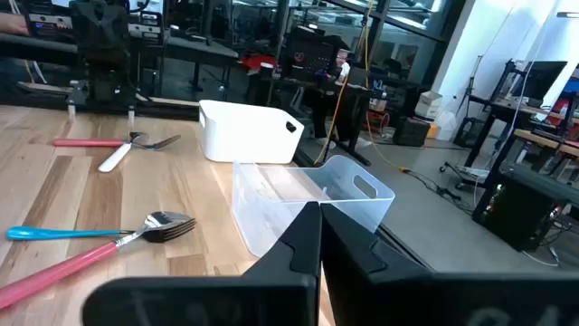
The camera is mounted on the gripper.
If I'm looking through this camera, how far away is the teal handle?
0.286m
How do I reposition the tool tip sideways and up or down so it's aimed at the teal handle?
left by 0.281m, down by 0.108m
